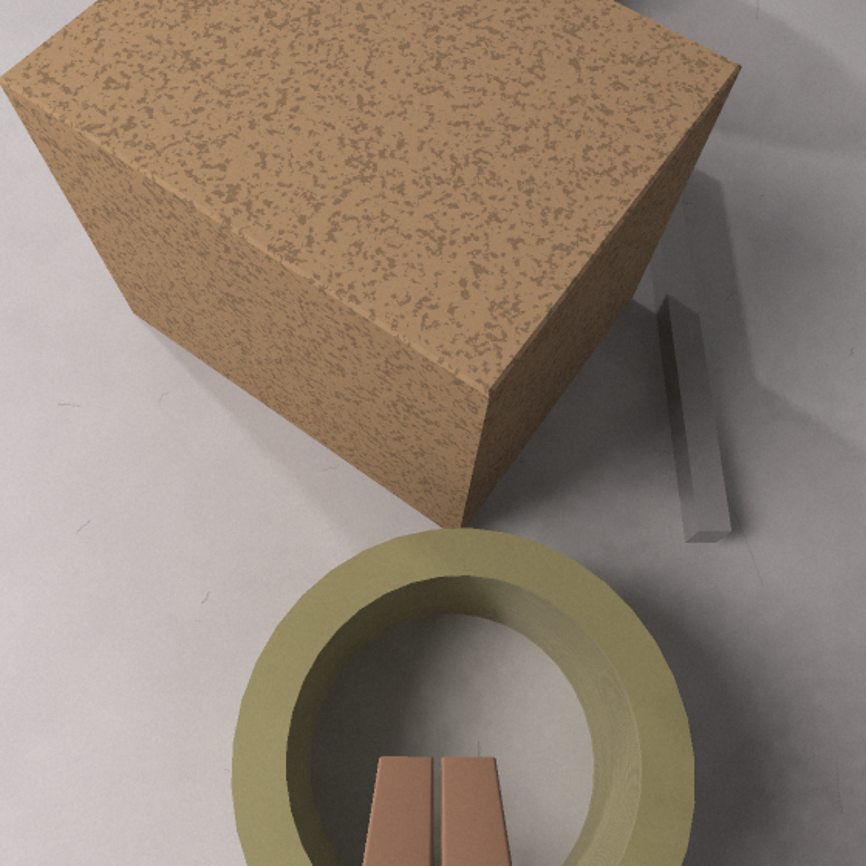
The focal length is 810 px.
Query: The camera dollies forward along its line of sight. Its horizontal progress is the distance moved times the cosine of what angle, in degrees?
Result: 67 degrees
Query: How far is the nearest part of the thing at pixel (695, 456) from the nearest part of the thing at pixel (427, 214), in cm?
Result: 0.8 centimeters
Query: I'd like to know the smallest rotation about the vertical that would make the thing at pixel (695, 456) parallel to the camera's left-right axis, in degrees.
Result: 90 degrees
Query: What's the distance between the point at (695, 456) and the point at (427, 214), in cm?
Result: 12.0 centimeters
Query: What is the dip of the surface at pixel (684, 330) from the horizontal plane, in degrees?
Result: 0 degrees
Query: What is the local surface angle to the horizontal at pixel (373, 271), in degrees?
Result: 0 degrees
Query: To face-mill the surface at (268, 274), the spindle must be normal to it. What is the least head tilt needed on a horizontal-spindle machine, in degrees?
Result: 0 degrees
